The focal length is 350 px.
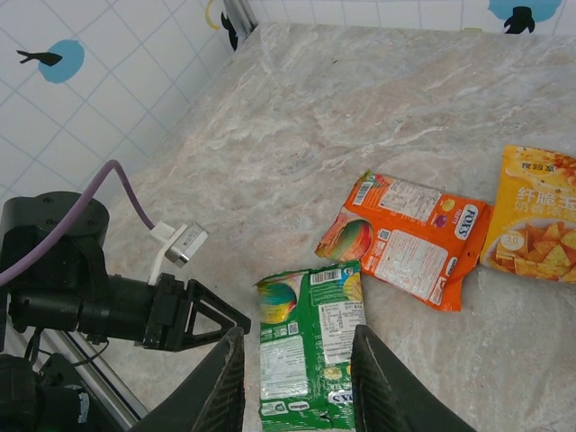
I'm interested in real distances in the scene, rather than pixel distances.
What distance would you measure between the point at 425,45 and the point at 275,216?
0.376 metres

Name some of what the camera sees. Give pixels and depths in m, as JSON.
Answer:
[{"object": "green packet", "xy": [315, 315], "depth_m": 0.377}]

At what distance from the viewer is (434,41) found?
1.864 feet

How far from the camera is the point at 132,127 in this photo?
71.7 cm

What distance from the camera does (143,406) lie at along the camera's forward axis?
1.416 feet

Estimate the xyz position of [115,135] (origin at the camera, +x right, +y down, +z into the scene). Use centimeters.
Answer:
(-34.9, -16.1, 69.5)

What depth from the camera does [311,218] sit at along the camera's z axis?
481mm

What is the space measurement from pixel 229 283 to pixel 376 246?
7.98 inches

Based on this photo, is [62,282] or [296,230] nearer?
[62,282]

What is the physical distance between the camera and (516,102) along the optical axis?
0.457m

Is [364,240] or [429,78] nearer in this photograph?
[364,240]

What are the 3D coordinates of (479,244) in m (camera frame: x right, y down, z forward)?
(0.201, 0.030, 0.375)

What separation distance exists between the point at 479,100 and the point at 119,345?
0.605 metres

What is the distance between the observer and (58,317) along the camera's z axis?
285 millimetres

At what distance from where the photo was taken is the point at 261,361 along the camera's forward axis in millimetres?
390

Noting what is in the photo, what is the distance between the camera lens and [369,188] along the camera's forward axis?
17.37 inches

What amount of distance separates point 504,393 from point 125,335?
339 millimetres

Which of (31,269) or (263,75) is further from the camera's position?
(263,75)
